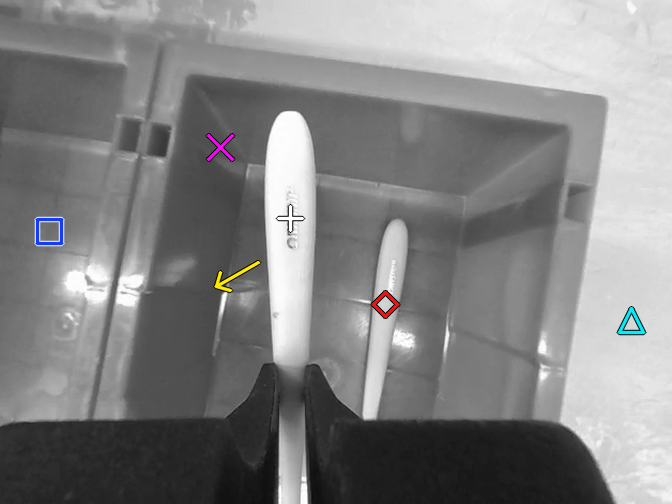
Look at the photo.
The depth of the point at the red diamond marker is 10 inches.
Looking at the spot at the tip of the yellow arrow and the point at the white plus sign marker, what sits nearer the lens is the point at the white plus sign marker.
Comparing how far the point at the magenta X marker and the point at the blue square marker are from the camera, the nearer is the point at the magenta X marker.
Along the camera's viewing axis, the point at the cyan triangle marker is 10 inches out.
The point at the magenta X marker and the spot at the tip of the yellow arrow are 3 inches apart.
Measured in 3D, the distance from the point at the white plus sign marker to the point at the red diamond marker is 5 inches.
